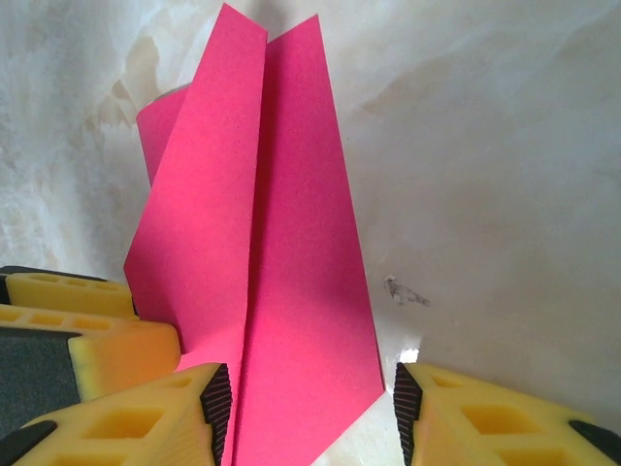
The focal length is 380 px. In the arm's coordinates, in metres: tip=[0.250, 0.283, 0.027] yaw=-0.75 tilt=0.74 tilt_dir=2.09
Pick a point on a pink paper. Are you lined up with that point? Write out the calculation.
Pink paper: pixel (186, 264)
Where the gripper would land, going straight down: (353, 352)
Gap right in the image ≈ -0.059 m
Gap up in the image ≈ 0.016 m
Image right, in the arm's axes = (cos(yaw), sin(yaw)) = (cos(-0.75), sin(-0.75)) = (0.732, -0.682)
Image up, in the arm's axes = (-sin(yaw), cos(yaw)) = (0.682, 0.732)
Move = gap right × image right + gap up × image up = -0.059 × (0.732, -0.682) + 0.016 × (0.682, 0.732) = (-0.032, 0.052) m
New position = tip + move = (0.250, 0.283) + (-0.032, 0.052) = (0.218, 0.335) m
Length of the move = √((-0.032)² + 0.052²) = 0.061 m
Lined up (within 0.02 m)? 0.061 ≥ 0.02, so no
